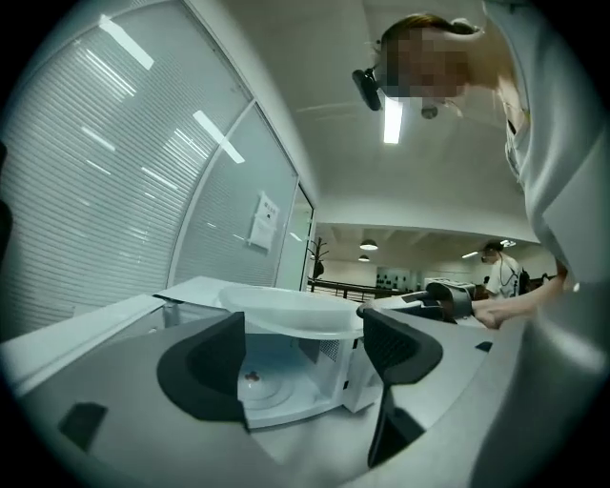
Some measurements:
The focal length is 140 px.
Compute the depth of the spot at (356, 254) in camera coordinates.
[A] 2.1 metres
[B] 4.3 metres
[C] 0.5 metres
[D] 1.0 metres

B

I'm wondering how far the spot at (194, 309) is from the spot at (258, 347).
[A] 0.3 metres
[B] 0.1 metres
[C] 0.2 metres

A

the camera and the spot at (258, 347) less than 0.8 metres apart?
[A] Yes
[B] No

A

